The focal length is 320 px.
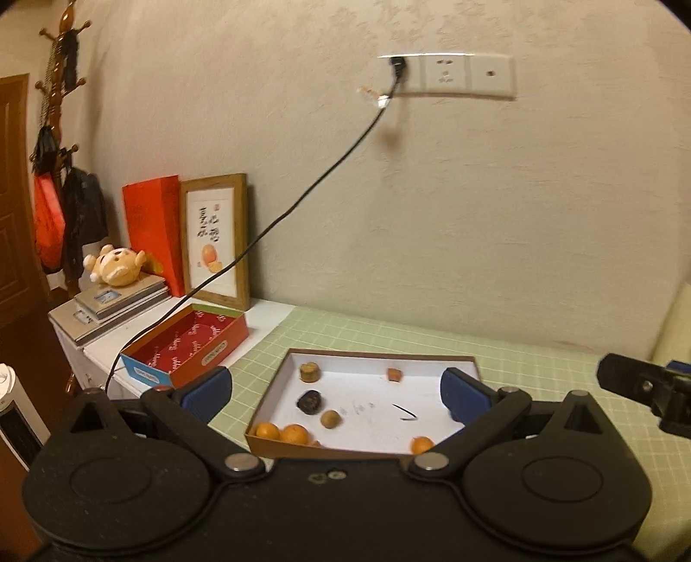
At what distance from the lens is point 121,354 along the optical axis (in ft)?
1.714

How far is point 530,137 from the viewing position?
46.8 cm

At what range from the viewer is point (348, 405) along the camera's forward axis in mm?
488

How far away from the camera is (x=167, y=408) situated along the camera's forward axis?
3.11 inches

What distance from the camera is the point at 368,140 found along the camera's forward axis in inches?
23.73

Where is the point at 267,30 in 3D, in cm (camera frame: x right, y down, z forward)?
(-17.6, -62.8, 57.2)

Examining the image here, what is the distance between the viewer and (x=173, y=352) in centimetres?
63.9

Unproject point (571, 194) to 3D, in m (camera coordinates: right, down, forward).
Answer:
(0.435, -0.184, 0.472)

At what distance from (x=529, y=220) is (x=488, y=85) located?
0.269 meters

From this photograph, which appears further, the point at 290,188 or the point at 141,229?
the point at 141,229

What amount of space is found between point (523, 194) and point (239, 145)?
0.659 metres

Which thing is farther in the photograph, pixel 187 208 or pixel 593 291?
pixel 187 208

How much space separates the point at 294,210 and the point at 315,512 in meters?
0.732

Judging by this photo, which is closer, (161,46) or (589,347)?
(589,347)

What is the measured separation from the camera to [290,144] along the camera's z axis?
2.213 ft

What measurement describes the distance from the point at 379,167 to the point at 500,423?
2.020 ft

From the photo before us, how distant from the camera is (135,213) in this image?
2.814 feet

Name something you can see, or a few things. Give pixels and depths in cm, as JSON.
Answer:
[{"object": "cream wall", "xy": [432, 216], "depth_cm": 61.2}]
